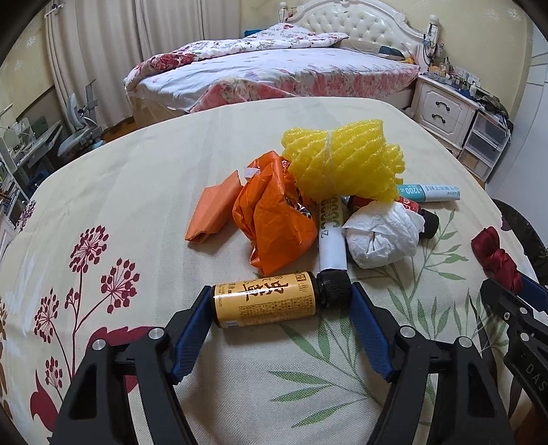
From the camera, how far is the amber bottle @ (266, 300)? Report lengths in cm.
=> It's about 9.9 centimetres away.
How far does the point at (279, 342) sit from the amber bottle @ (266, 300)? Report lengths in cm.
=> Best guess: 2.7 centimetres.
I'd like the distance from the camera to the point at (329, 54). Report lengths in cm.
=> It's about 92.8 centimetres away.
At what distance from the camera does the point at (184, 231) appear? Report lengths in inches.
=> It's 6.1 inches away.
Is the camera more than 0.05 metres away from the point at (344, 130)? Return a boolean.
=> true
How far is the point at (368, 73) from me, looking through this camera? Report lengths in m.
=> Somewhere near 0.774 metres.
